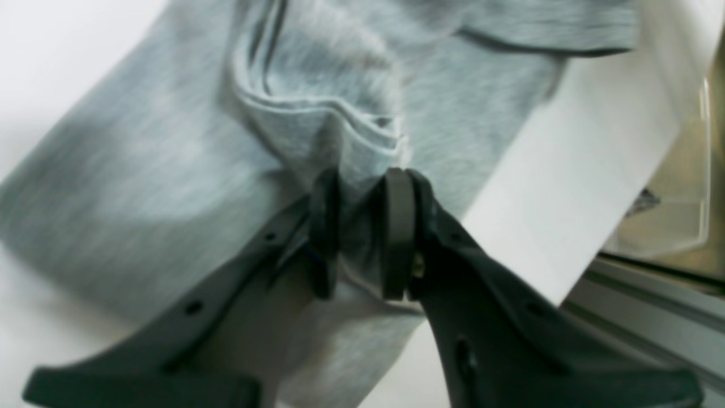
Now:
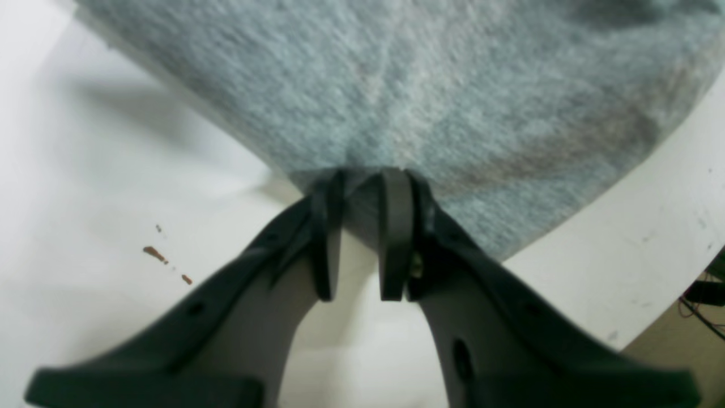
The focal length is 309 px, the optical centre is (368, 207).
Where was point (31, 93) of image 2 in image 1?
out of view
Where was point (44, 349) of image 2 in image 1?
out of view
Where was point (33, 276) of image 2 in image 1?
out of view
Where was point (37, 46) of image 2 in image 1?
out of view
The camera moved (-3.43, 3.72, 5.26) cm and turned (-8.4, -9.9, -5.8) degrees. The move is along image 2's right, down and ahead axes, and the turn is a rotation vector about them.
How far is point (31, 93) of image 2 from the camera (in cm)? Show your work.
Same point in image 1: out of view, so can't triangulate
Depth ≈ 10.7 cm
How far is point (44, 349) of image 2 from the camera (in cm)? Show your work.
Same point in image 1: out of view, so can't triangulate
Depth ≈ 14.1 cm
